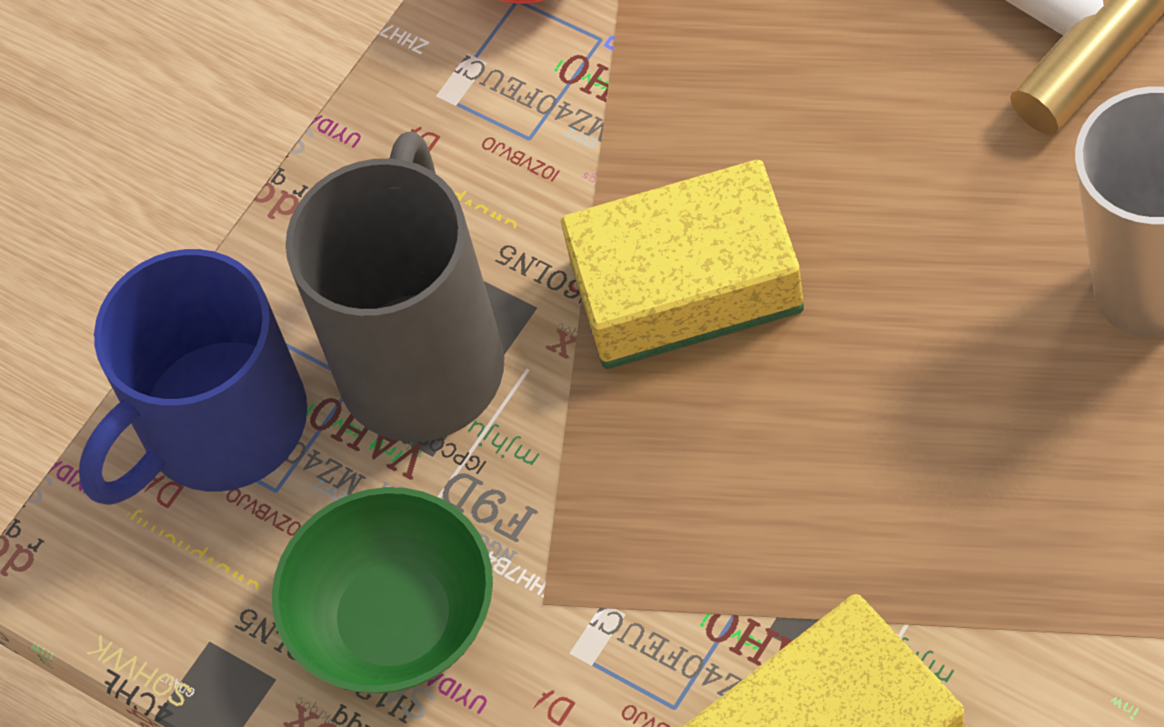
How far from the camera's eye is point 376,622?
1.36m

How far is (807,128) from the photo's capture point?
1.46 meters

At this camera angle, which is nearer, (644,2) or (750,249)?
(750,249)

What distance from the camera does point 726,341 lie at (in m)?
1.41

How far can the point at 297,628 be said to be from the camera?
134.6cm

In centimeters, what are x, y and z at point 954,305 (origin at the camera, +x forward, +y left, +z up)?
(140.3, -16.4, 2.5)

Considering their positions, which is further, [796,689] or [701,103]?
[701,103]

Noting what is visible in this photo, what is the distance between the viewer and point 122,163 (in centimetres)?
239.5

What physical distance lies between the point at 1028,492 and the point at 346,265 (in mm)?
310

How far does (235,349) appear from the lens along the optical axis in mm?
1432

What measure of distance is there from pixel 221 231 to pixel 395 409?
1.00m

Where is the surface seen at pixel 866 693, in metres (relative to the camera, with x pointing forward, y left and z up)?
(1.294, -0.115, -0.134)

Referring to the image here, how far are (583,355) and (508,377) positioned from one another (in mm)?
34

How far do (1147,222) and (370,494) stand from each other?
34.5 centimetres

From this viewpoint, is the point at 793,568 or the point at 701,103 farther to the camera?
the point at 701,103

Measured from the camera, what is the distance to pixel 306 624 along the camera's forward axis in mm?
1352

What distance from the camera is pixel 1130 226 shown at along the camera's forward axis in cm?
129.0
